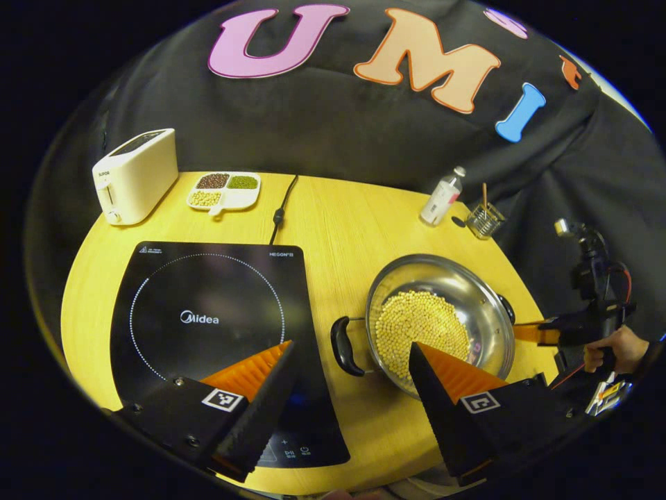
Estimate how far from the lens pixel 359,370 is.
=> ~0.185 m
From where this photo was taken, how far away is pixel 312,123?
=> ~0.434 m
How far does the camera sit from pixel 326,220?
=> ~0.440 m
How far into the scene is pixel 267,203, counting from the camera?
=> ~0.443 m
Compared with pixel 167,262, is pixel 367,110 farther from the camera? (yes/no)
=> yes
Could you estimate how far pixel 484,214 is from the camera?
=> ~0.504 m
